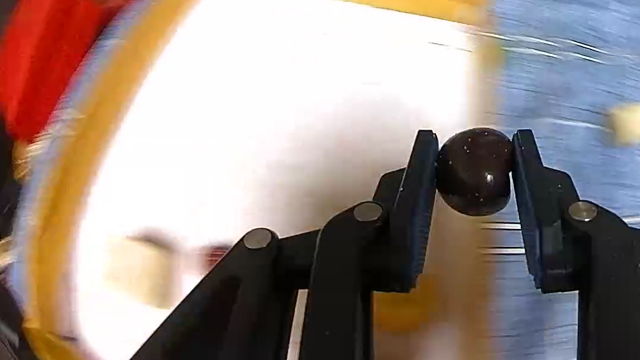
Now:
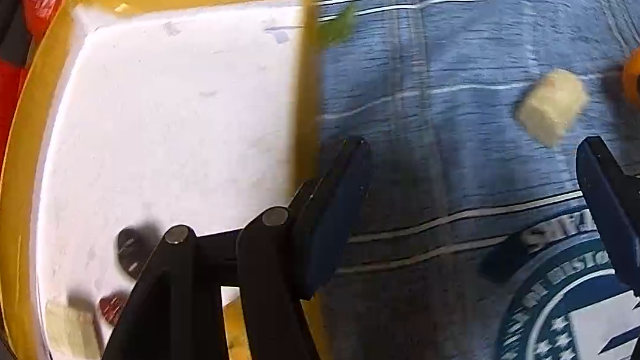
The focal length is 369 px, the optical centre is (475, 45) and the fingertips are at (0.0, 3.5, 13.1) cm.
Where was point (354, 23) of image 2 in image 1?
[508, 57]
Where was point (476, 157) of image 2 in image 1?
[596, 178]
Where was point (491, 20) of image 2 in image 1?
[611, 79]
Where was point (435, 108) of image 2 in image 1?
[571, 136]
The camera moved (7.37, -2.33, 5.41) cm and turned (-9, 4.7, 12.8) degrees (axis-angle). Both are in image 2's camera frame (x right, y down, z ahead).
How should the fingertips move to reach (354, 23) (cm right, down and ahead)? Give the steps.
Same point in image 1: (508, 57)
Lens distortion: small
With the camera's turn undone = (508, 57) rotated by (9, -4.7, -12.8) degrees = (473, -5)
Disparity in x = 473 − 354 = 119 px
Pixels from centre = 473 − 475 = -2 px
Depth = (focal length × move right − pixels from centre × move ahead) ÷ disparity = (369 × 7.37 − (-2) × 5.41) ÷ 119 = (2719.53 − (-10.82)) ÷ 119 = 2730.35 ÷ 119 = 22.9 cm
Right of the camera ≈ -7.8 cm
Down from the camera ≈ -1.4 cm
From the fingertips = (right, down, depth) − fingertips = (-7.8, -1.4, 22.9) − (0.0, 3.5, 13.1) = (-7.8, -4.9, 9.8) cm
Between the fingers? no
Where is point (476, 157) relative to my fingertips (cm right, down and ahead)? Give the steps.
Same point in image 1: (596, 178)
Lens distortion: too large to triangulate
Estimated depth ≈ 17.9 cm
Right of the camera ≈ 0.1 cm
Down from the camera ≈ 5.6 cm
From the fingertips = (right, down, depth) − fingertips = (0.1, 5.6, 17.9) − (0.0, 3.5, 13.1) = (0.1, 2.1, 4.8) cm
Between the fingers? no
